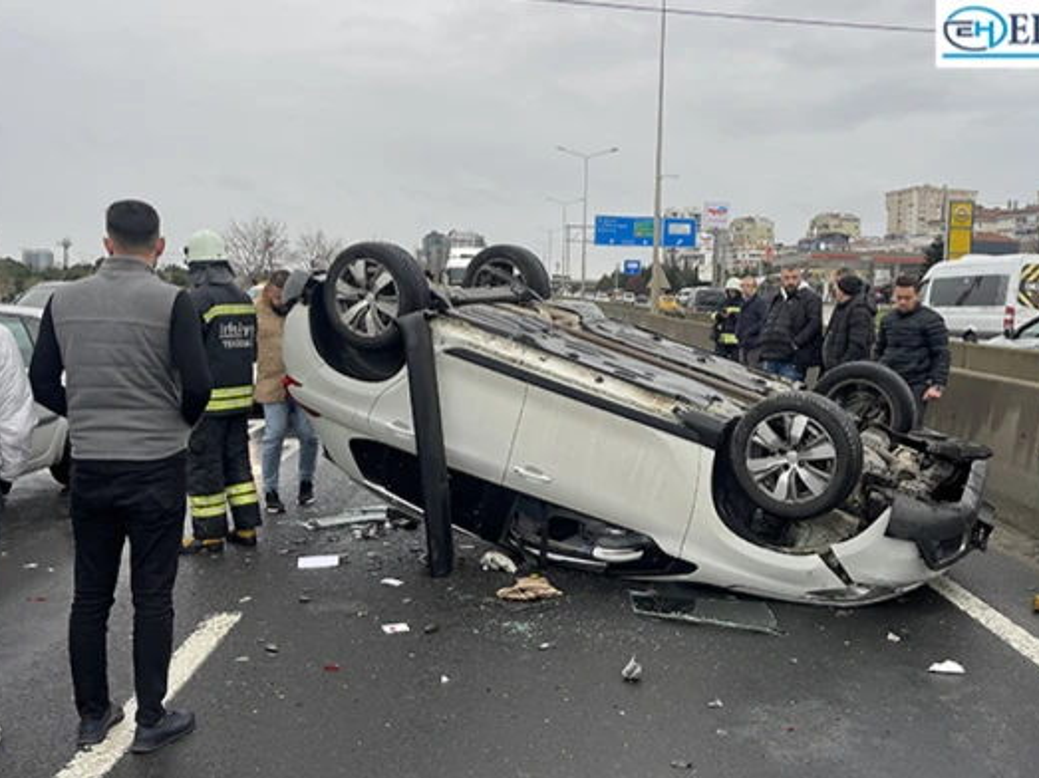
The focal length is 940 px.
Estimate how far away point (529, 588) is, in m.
4.789
